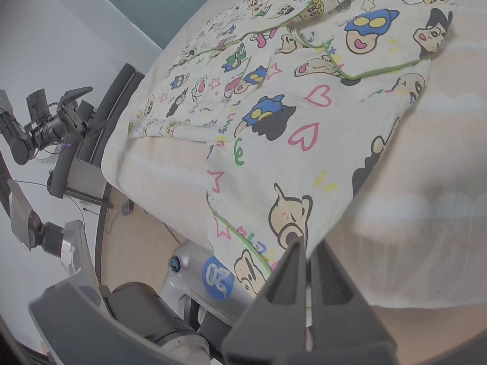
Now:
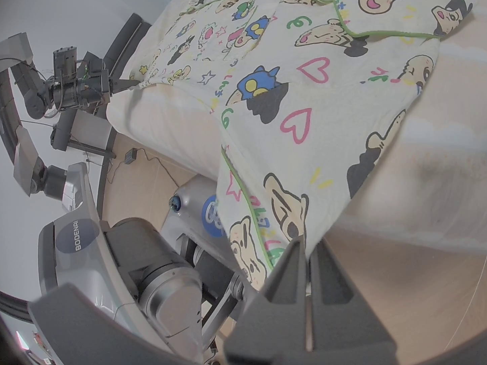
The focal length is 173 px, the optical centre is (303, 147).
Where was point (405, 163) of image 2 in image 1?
[401, 244]
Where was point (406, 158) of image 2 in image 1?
[402, 238]
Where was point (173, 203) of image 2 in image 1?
[172, 265]
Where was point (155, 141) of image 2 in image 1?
[148, 210]
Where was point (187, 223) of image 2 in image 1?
[188, 284]
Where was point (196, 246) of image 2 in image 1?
[199, 306]
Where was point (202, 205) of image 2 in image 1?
[202, 266]
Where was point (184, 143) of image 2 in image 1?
[176, 218]
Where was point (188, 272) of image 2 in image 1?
[194, 339]
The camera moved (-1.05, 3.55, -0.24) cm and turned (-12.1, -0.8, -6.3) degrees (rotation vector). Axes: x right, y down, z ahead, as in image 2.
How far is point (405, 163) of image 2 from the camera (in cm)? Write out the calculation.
Same point in image 1: (401, 244)
Lens distortion: too large to triangulate
Depth by eye ≈ 10.3 cm
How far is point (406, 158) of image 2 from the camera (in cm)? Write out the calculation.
Same point in image 1: (402, 238)
Lens distortion: too large to triangulate
Depth by eye ≈ 10.4 cm
